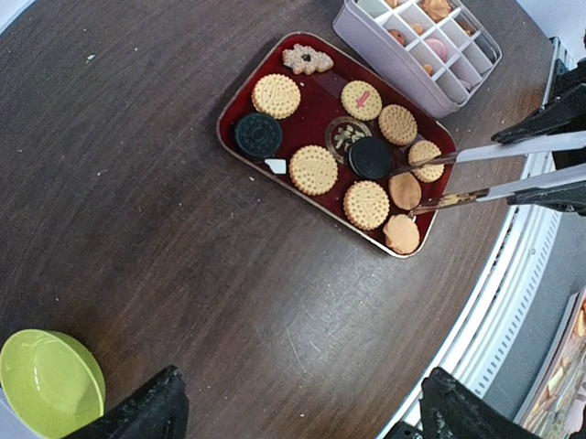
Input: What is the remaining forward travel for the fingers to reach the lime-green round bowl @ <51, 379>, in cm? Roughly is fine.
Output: 6
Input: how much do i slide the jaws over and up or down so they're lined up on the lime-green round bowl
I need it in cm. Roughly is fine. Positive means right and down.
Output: -25, 13
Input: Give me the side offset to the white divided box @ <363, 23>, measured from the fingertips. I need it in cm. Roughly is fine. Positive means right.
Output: 6
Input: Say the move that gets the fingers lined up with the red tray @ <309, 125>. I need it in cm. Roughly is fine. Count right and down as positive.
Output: 1, -6
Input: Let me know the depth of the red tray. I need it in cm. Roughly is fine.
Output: 30
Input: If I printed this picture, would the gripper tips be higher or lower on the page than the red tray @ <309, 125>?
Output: lower
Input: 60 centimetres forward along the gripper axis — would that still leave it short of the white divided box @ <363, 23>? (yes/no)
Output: no
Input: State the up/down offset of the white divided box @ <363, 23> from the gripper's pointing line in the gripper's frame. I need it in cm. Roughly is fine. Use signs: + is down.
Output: -18
